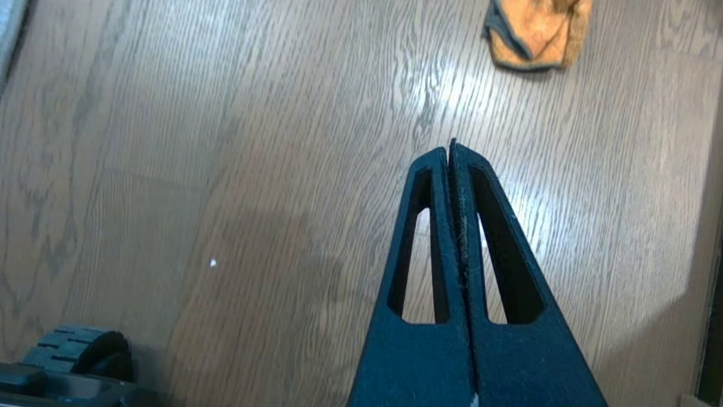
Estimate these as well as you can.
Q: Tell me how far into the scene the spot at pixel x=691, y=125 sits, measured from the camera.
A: ~606 mm.
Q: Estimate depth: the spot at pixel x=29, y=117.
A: ~656 mm.
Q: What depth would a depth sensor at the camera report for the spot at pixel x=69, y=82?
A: ~655 mm.
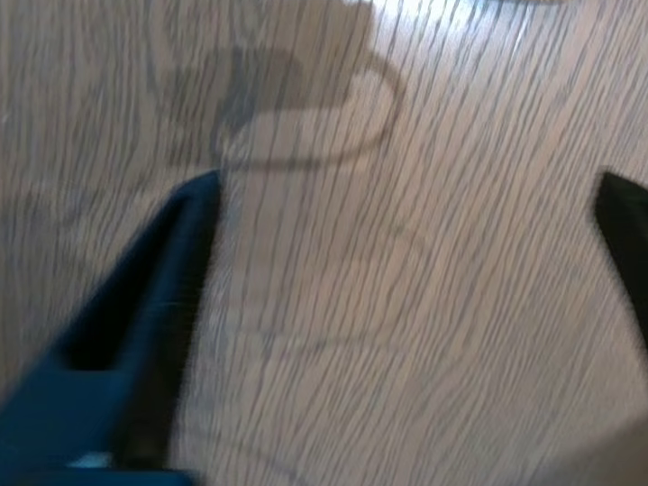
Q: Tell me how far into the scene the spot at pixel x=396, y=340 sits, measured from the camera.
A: ~392 mm.
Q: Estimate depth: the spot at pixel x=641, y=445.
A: ~422 mm.
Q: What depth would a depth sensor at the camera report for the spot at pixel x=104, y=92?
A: ~307 mm.
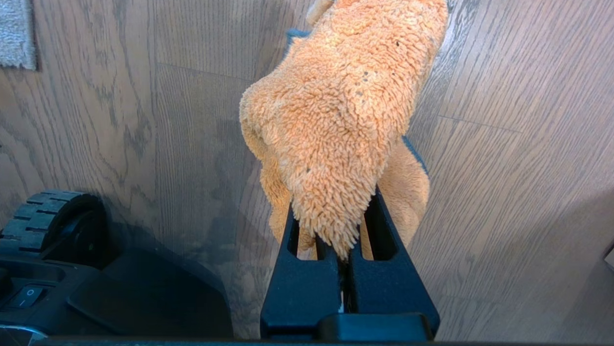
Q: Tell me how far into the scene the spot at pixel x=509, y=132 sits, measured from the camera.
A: ~447 mm.
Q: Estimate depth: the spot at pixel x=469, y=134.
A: ~453 mm.
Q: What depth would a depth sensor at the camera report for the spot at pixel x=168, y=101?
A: ~430 mm.
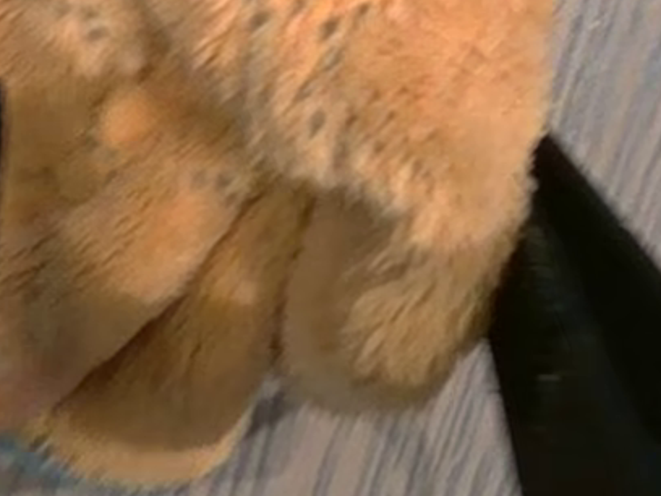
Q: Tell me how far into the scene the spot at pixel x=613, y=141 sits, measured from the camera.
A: ~231 mm.
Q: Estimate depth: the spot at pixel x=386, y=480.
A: ~243 mm.
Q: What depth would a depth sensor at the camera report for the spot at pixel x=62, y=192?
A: ~116 mm.
